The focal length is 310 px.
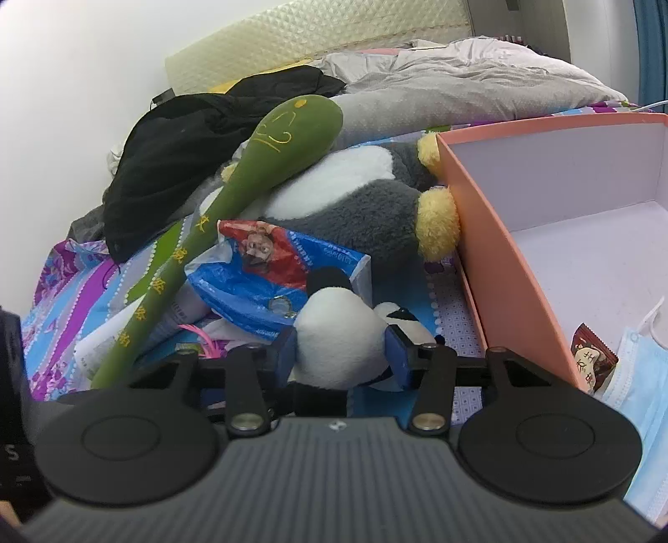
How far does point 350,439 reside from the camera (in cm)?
5.2

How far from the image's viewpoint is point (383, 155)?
281 mm

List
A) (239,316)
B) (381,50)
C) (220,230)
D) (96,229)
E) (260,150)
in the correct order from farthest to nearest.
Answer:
(381,50) → (96,229) → (260,150) → (220,230) → (239,316)

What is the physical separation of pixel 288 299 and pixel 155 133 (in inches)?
19.50

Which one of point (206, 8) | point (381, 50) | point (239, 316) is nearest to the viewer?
point (239, 316)

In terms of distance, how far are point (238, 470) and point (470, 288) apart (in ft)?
0.658

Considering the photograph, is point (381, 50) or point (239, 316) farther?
point (381, 50)

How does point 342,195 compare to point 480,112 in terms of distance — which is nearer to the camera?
point 342,195

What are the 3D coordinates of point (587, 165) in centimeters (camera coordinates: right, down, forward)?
(24.6, -9.2, 22.4)

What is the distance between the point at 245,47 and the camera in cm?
139.4

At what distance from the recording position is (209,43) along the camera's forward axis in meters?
1.359

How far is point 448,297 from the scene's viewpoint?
0.247 meters

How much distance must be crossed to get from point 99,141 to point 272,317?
6.218 ft

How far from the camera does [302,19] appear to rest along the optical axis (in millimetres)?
1318

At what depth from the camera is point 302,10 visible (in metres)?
1.287

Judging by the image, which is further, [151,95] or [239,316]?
[151,95]

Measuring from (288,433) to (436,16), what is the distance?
193.8 centimetres

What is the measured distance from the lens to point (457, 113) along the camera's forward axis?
0.446m

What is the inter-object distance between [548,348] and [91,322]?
0.546 meters

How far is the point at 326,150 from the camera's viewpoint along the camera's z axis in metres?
0.277

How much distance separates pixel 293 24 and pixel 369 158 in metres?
1.618

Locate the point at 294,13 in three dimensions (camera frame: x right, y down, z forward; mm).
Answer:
(-244, -1336, 1295)

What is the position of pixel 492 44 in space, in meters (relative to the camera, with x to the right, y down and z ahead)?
(0.560, -0.784, 0.833)
